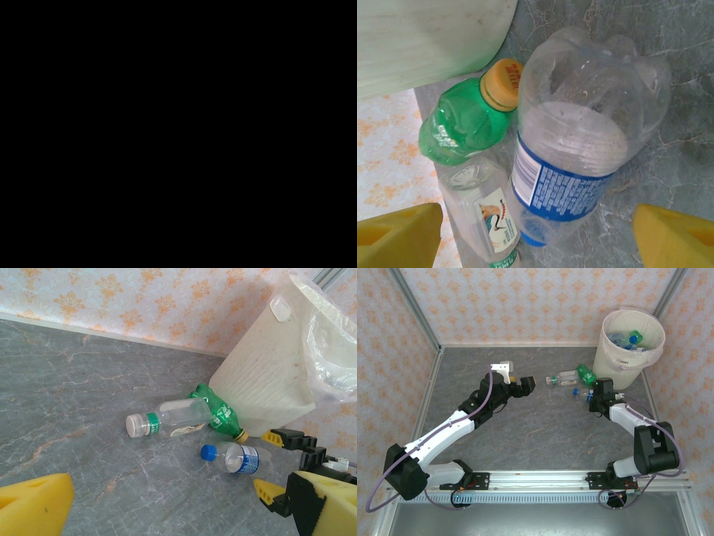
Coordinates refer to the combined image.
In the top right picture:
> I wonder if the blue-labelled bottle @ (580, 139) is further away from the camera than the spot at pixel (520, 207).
Nope.
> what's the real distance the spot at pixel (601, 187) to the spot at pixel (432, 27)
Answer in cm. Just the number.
12.4
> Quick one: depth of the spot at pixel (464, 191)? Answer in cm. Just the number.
19.7
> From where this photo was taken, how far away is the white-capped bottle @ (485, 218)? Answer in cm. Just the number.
20.8
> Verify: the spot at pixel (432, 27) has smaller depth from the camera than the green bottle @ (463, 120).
Yep.
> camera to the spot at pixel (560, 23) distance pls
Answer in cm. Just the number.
13.3
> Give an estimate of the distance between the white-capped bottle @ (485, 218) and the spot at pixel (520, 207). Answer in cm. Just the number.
9.9
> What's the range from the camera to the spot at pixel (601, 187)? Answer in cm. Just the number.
10.4
